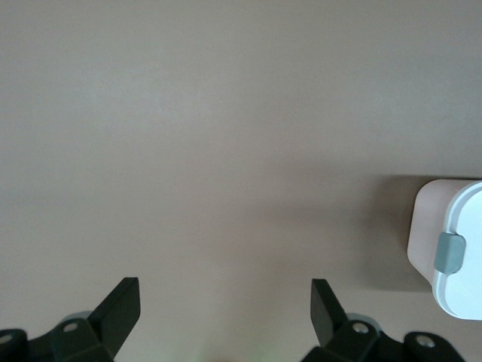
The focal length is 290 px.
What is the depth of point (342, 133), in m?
0.579
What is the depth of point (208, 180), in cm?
59.8
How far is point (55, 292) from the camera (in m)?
0.647
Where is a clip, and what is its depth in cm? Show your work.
Pixel: (449, 251)
Opposite edges: (446, 274), (453, 234)
Span in the image = √((453 - 446)² + (274 - 234)²) = 41 px
Physical span ≈ 6.6 cm
Distance = focal length × physical span / span in the image = 290 × 6.6 / 41 = 46.7 cm
